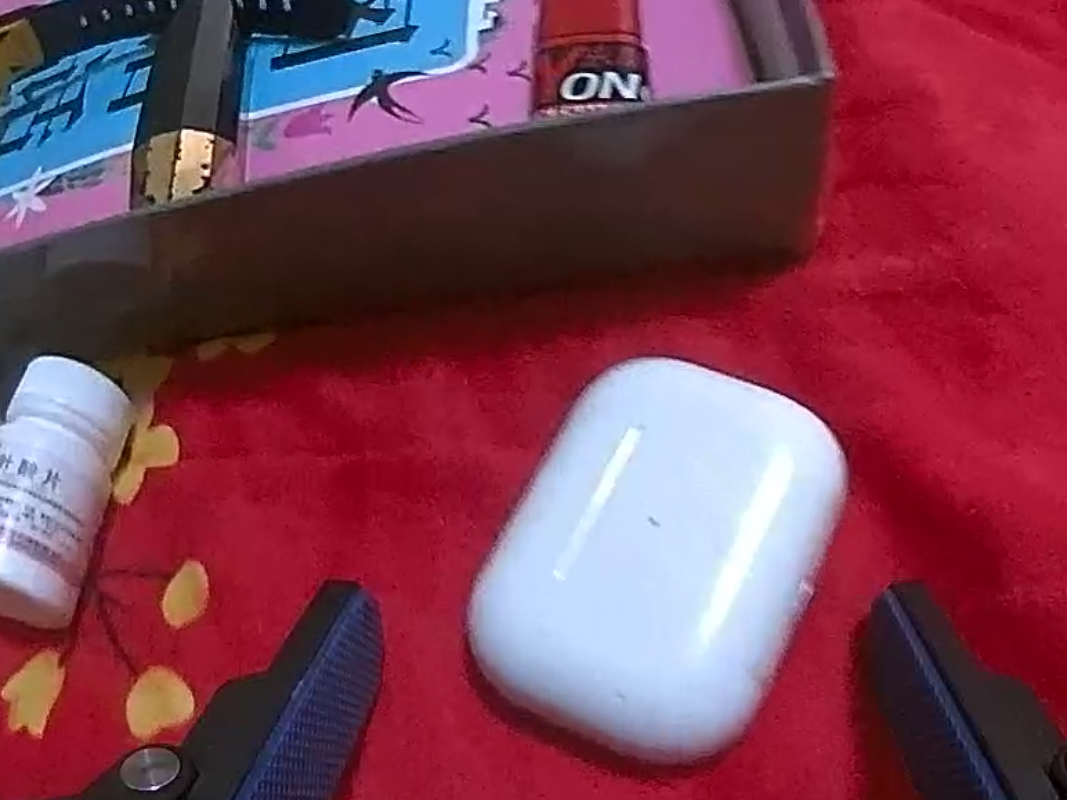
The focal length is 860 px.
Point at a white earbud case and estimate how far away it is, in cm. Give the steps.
Location: (650, 572)
Endpoints: (526, 494), (796, 618)
Span in the image = √((796 − 526)² + (618 − 494)²) = 297 px
Real span ≈ 4.2 cm
Depth = focal length × real span / span in the image = 860 × 4.2 / 297 = 12.2 cm
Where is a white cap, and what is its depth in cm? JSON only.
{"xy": [67, 391], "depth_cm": 13.3}
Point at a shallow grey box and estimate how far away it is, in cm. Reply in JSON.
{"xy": [688, 180], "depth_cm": 13.3}
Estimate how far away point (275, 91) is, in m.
0.18
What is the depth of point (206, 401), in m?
0.15
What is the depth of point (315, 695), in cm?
9.0
